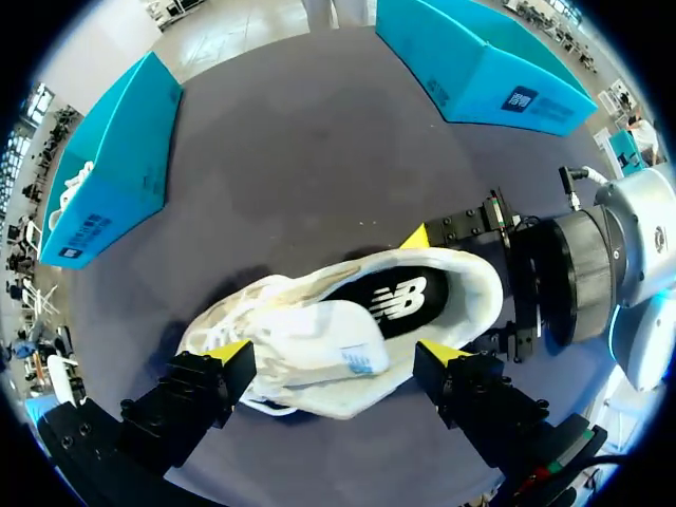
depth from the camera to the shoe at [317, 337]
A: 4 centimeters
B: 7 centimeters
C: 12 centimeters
C: 12 centimeters
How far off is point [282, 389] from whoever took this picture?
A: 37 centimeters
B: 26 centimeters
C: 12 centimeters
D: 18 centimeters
C: 12 centimeters
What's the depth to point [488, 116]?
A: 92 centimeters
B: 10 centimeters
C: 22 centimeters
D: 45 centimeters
C: 22 centimeters
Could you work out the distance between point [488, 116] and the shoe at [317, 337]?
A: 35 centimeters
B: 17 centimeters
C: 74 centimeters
A: 35 centimeters
